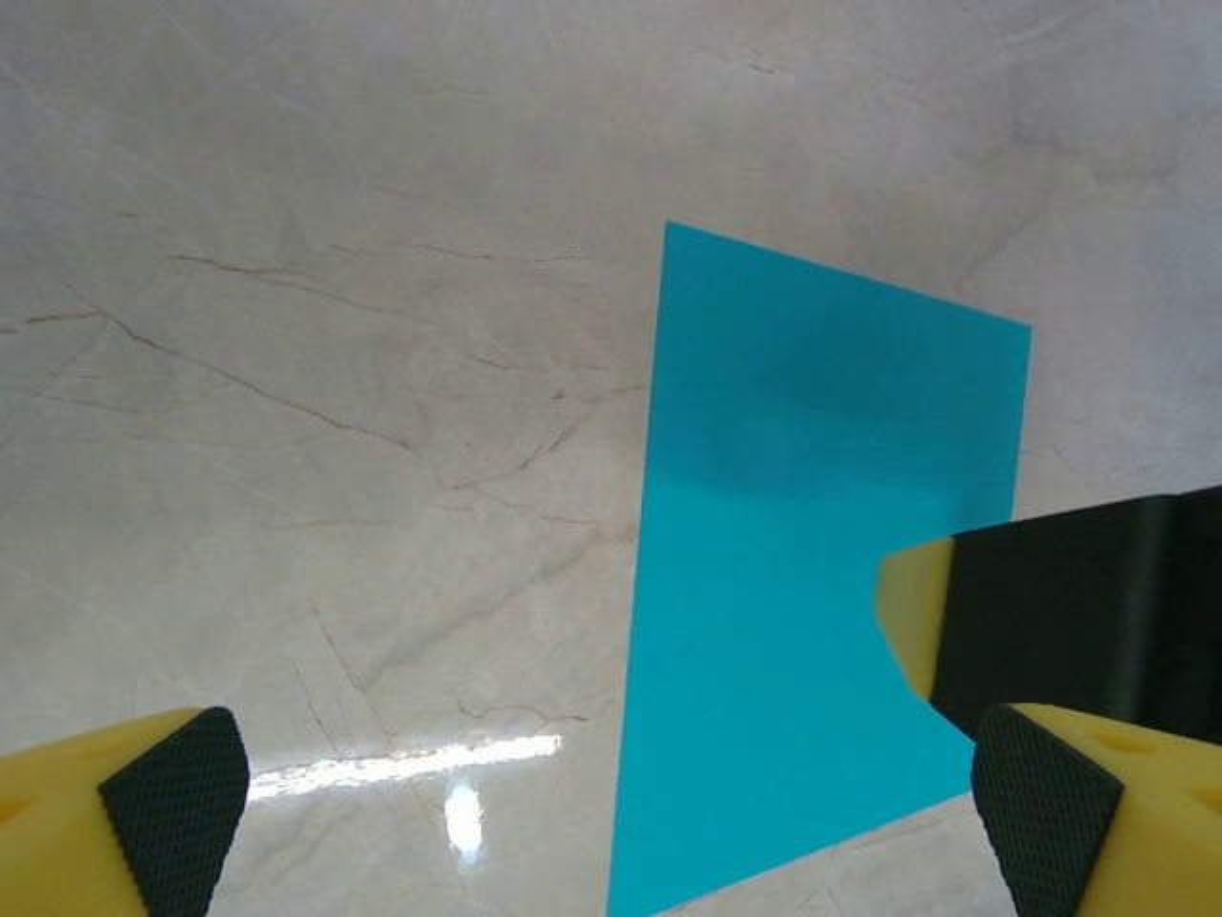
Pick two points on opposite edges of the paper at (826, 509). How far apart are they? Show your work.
Physical size ≈ 18.8 cm
Edges: (794, 856), (848, 276)
Size in pixels = √((848 − 794)² + (856 − 276)²) = 583 px
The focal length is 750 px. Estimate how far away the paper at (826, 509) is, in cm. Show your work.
Depth = focal length × physical size ÷ size in pixels = 750 × 18.8 ÷ 583 = 24.2 cm
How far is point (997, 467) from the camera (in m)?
0.293
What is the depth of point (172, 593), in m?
0.136
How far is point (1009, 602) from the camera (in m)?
0.143
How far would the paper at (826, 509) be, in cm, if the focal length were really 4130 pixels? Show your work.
Depth = focal length × physical size ÷ size in pixels = 4130 × 18.8 ÷ 583 = 133.2 cm
